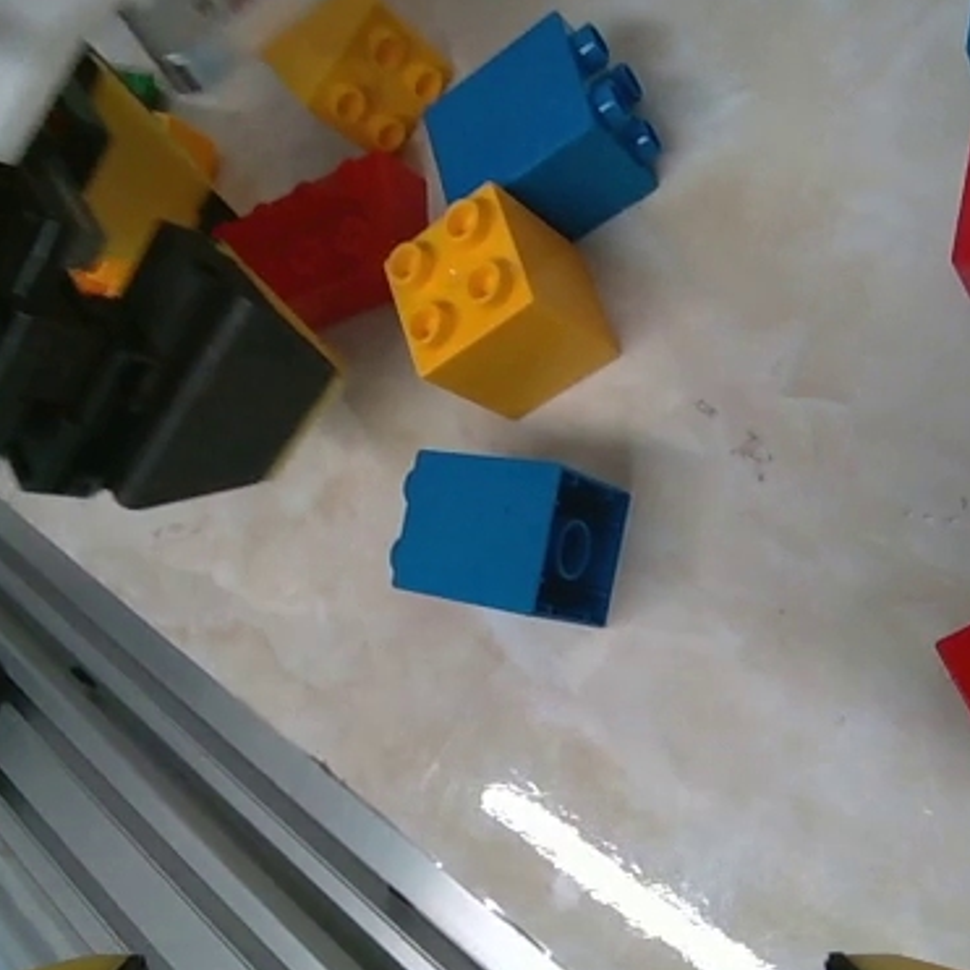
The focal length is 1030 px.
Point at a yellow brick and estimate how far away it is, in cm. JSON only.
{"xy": [498, 304], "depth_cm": 21.3}
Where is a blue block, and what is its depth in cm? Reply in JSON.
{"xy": [511, 534], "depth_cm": 21.3}
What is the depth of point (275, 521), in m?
0.298
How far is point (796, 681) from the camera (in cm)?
20.8
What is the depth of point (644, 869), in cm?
22.3
